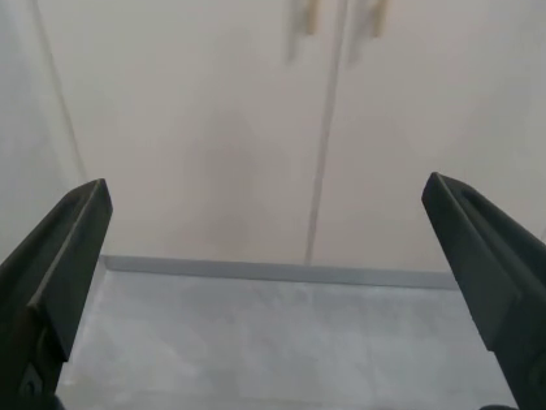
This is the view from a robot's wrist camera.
### Let me know the depth of the spot at (397, 104). [millimeters] Tell me briefly.
617 millimetres.

### How far does the camera sit from the spot at (304, 214), in millimeters? Tell me briefly.
About 745 millimetres from the camera.

### Distance between the spot at (397, 104) and the spot at (332, 212) please
[millimeters] Tell me briefly.
Roughly 215 millimetres in a straight line.

### Of the two, the spot at (268, 303) and the spot at (332, 212), which is closest to the camera? Answer in a sentence.
The spot at (332, 212) is nearer.

